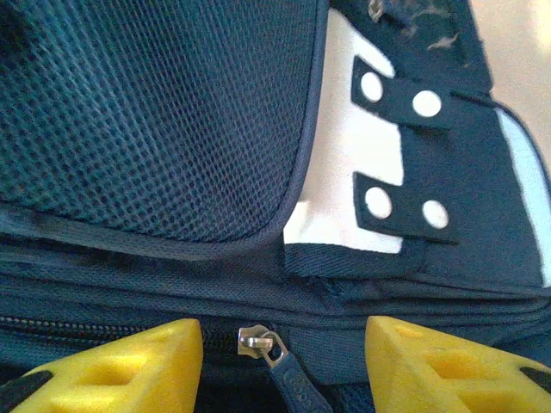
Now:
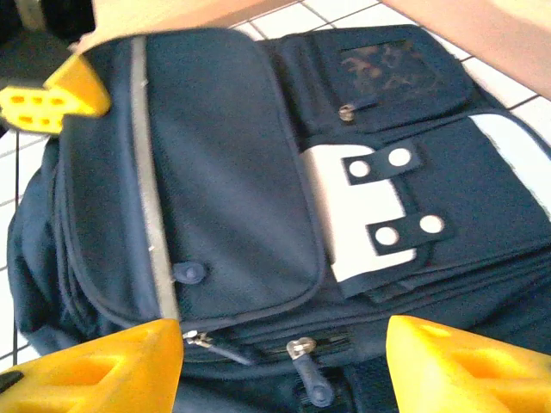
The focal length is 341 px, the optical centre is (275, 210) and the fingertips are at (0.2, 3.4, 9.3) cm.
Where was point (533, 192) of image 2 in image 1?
[534, 229]
